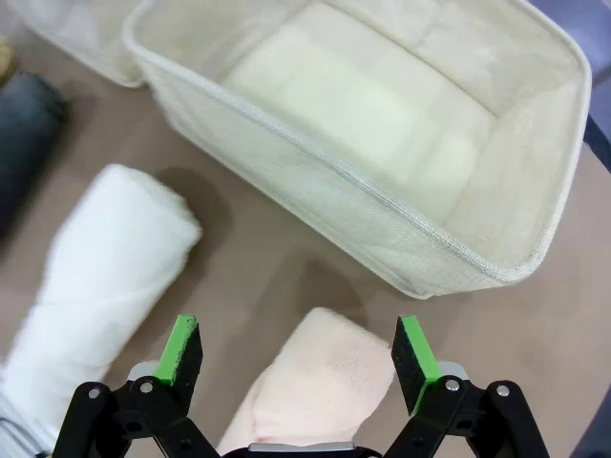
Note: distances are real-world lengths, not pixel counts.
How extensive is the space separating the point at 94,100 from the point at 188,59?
0.418ft

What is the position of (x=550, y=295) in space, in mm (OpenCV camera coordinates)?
(243, 60, 279)

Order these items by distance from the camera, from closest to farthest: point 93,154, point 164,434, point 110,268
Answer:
point 164,434, point 110,268, point 93,154

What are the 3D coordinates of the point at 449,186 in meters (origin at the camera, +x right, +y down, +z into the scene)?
(0.126, -0.043, 0.285)

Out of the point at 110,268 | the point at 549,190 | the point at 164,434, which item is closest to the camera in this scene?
the point at 164,434

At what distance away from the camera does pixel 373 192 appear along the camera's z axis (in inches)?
6.12

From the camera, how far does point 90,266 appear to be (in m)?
0.189

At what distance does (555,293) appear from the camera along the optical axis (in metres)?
0.280

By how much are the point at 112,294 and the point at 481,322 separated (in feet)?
0.962

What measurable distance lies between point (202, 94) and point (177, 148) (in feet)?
0.417

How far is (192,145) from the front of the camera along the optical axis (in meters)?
0.280

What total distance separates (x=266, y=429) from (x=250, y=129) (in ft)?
0.586

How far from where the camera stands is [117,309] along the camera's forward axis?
0.197 metres

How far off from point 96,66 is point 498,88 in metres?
0.393

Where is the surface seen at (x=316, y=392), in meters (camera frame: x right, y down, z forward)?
(0.006, 0.096, 0.195)

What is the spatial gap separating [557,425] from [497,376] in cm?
12.2

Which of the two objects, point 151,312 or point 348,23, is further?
point 348,23

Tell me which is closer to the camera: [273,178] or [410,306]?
[273,178]

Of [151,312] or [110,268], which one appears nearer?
[110,268]

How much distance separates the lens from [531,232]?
6.43 inches

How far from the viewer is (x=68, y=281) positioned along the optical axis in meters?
0.186

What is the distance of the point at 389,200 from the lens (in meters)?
0.153

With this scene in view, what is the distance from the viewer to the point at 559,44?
0.630 ft
